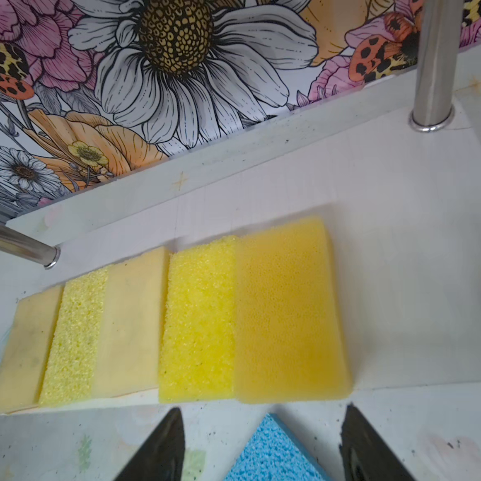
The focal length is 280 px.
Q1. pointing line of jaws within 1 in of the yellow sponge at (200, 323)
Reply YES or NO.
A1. NO

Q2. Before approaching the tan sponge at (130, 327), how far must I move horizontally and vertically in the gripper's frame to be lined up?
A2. left by 4.6 in, down by 2.7 in

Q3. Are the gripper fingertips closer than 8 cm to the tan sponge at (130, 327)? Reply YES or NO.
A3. NO

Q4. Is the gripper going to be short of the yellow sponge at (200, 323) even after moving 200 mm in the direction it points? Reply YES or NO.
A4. NO

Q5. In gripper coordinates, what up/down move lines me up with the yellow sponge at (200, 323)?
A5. down by 2.0 in

